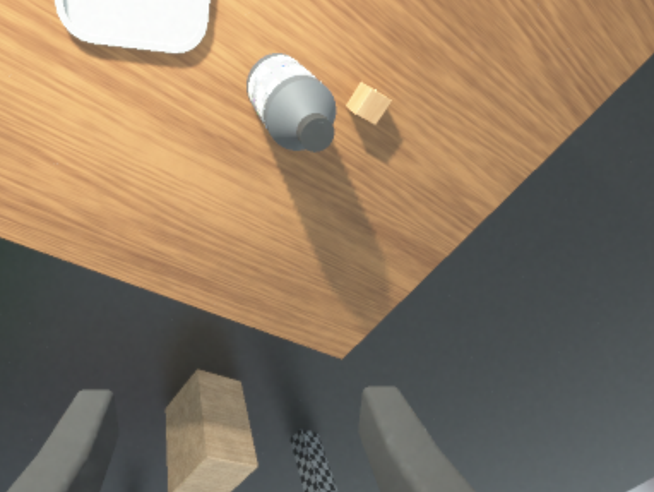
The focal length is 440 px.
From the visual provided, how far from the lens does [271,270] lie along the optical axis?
2.142ft

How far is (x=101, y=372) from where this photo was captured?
1.447 m

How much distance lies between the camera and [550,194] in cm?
164.0

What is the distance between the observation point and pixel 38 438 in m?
1.533

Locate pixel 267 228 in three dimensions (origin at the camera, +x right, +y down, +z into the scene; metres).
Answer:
(-0.090, -0.023, 0.608)

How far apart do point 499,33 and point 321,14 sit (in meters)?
0.219

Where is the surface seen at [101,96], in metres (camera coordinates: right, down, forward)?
(-0.247, -0.162, 0.437)

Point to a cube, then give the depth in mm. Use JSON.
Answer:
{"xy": [368, 103], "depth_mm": 520}

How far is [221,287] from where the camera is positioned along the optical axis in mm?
640

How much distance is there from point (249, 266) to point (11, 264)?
3.026 ft

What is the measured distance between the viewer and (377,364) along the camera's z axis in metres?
1.914

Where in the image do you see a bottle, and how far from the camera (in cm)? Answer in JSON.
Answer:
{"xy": [291, 103], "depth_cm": 38.9}

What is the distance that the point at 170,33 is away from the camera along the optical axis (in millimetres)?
428

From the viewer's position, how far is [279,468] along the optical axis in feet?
7.200
